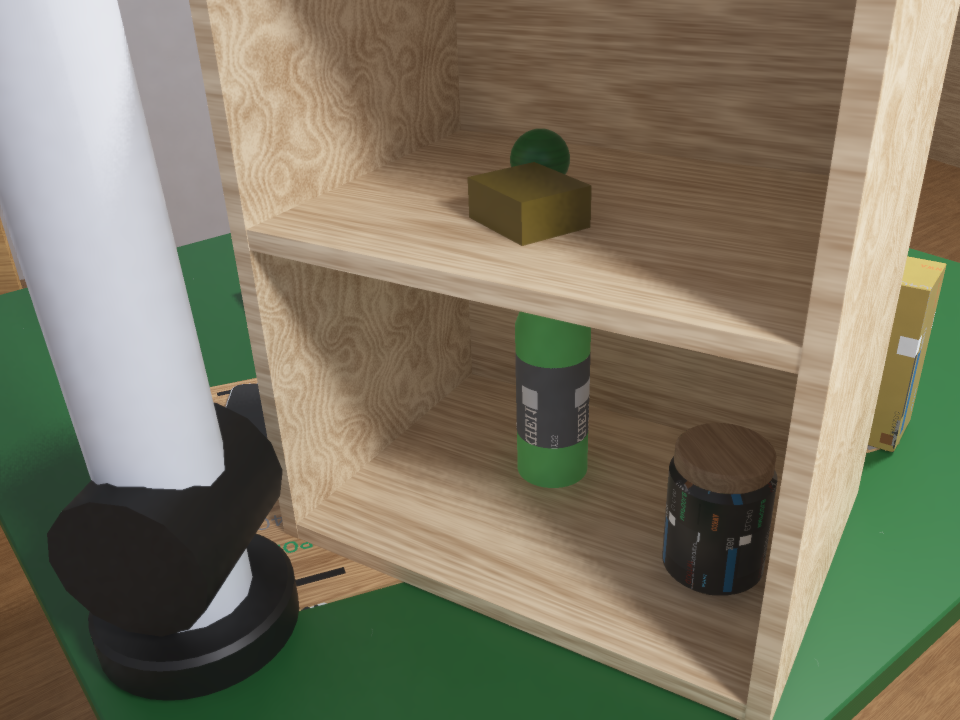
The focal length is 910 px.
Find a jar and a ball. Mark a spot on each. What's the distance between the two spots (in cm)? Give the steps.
Jar: pixel (719, 508), depth ≈ 59.7 cm
Ball: pixel (541, 150), depth ≈ 62.5 cm
Gap across the image ≈ 26.8 cm
Depth gap = 62.5 - 59.7 = 2.8 cm
Straight-line distance = √(gap across the image² + depth gap²) = √(26.8² + 2.8²) = 26.9 cm
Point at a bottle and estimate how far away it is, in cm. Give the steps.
Pixel: (552, 400)
Edge pixels: (516, 399), (588, 399)
Apparent span = 588 - 516 = 72 px
Actual span ≈ 5.8 cm
Distance from the camera = focal length × actual span / apparent span = 910 × 5.8 / 72 = 73.3 cm
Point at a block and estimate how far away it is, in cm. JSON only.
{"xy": [529, 203], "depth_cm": 55.2}
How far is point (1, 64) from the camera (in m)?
0.426
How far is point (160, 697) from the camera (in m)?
0.590
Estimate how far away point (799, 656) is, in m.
0.613
